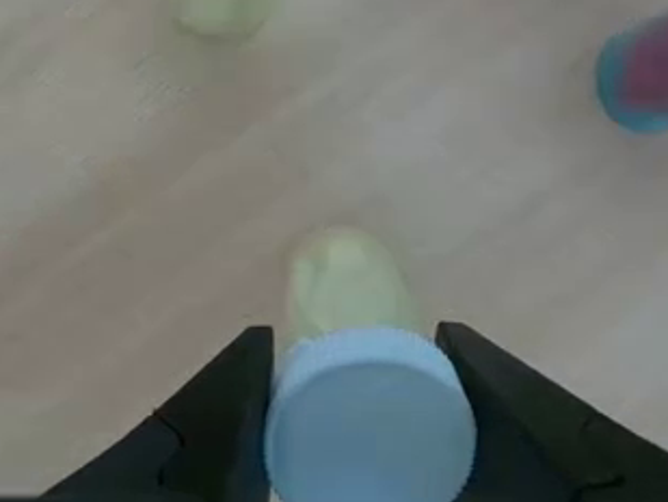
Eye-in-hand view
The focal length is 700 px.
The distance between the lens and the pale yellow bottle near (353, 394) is 81 mm.
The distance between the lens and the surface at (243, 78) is 143 mm.
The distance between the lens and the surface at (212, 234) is 143 mm.
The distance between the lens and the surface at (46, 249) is 140 mm.
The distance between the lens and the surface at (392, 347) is 82 mm.
